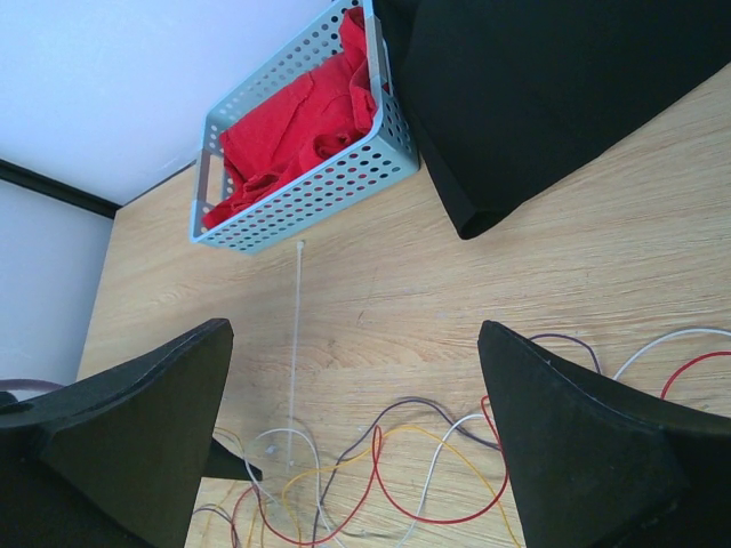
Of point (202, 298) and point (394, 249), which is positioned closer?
point (394, 249)

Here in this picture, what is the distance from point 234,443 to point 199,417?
42.7 cm

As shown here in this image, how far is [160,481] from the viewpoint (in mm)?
99

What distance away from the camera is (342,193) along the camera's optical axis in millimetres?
462

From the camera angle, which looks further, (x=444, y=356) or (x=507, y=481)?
(x=444, y=356)

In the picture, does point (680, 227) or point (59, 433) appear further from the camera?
point (680, 227)

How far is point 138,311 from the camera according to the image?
76.0 centimetres

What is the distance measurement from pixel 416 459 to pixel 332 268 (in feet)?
0.700

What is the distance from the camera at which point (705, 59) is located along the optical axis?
0.301m

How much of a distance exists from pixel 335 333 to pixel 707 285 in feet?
1.009

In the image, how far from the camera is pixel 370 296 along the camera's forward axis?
1.443ft

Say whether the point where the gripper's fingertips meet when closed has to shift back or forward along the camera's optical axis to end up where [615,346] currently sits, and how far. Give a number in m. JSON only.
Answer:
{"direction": "forward", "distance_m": 0.144}

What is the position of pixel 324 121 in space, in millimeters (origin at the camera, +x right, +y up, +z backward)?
(-44, 159, -459)

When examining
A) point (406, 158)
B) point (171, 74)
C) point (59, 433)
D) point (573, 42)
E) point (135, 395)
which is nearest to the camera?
point (59, 433)

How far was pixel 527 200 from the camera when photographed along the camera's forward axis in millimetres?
362

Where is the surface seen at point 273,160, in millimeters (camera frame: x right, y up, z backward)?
(-116, 143, -548)

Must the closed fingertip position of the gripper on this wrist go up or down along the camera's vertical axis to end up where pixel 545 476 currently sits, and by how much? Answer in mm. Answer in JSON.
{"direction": "down", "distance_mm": 25}

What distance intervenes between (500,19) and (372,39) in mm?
116

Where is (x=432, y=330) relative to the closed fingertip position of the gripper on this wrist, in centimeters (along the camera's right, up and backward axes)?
(6.0, -2.8, -23.5)

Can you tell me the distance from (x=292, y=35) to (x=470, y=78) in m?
0.290

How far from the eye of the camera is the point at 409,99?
0.418 metres

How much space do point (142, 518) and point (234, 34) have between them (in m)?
0.607

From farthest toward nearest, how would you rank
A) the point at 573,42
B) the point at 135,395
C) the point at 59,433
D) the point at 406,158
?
the point at 406,158 → the point at 573,42 → the point at 135,395 → the point at 59,433

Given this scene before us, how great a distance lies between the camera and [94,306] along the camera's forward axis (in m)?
0.895

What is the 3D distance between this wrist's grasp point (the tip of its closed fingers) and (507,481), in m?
0.224

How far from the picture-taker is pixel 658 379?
273 mm

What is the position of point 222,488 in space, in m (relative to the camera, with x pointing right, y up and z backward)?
(-0.163, -0.236, -0.498)
